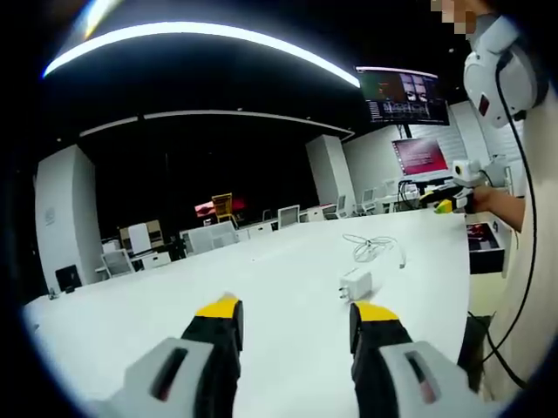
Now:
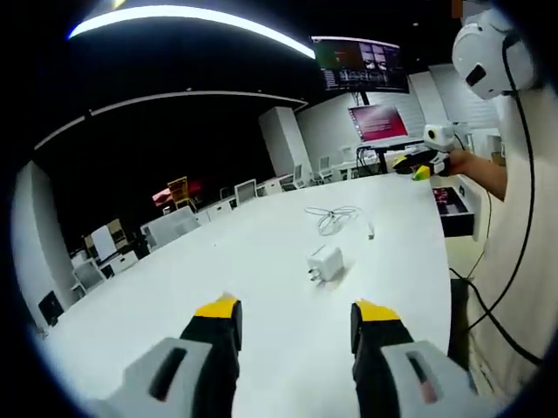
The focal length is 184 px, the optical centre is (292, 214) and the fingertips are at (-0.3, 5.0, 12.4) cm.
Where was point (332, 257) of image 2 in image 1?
[363, 278]
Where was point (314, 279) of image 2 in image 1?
[343, 297]
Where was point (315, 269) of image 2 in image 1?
[345, 288]
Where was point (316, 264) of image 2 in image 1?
[347, 283]
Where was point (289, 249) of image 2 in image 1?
[323, 270]
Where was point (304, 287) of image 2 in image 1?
[332, 306]
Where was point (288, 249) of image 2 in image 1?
[322, 270]
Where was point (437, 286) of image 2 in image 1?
[454, 315]
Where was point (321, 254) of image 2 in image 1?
[353, 275]
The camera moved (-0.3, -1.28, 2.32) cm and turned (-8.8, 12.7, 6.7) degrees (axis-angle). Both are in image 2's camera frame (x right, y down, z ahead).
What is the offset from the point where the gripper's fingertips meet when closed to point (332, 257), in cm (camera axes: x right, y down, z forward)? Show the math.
In image 1: (363, 278)
Lens distortion: too large to triangulate
Estimated depth ≈ 24.1 cm
Right of the camera ≈ 5.4 cm
Down from the camera ≈ 5.8 cm
Offset = (right, down, depth) − fingertips = (5.4, 5.8, 24.1) − (-0.3, 5.0, 12.4) = (5.7, 0.8, 11.7) cm
Would closing now pinch that exact spot? no
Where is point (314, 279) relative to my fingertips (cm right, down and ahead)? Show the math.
In image 1: (343, 297)
Lens distortion: too large to triangulate
Estimated depth ≈ 24.2 cm
Right of the camera ≈ 3.0 cm
Down from the camera ≈ 9.0 cm
Offset = (right, down, depth) − fingertips = (3.0, 9.0, 24.2) − (-0.3, 5.0, 12.4) = (3.3, 4.0, 11.8) cm
Would closing now pinch that exact spot? no
